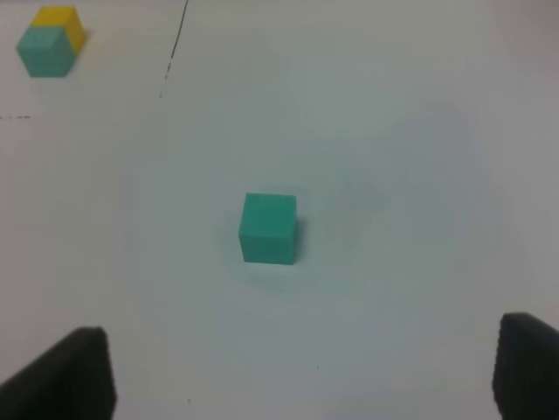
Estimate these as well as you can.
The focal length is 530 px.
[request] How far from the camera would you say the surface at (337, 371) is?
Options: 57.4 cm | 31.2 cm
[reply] 31.2 cm
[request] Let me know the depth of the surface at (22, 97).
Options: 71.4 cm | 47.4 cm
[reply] 47.4 cm
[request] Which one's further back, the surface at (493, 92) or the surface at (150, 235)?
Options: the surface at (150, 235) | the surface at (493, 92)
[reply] the surface at (493, 92)
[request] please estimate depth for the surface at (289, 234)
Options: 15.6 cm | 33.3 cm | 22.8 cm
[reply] 33.3 cm
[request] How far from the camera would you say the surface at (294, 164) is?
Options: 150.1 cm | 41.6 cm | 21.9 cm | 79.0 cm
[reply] 41.6 cm
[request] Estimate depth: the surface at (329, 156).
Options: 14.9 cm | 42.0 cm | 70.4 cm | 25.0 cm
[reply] 42.0 cm
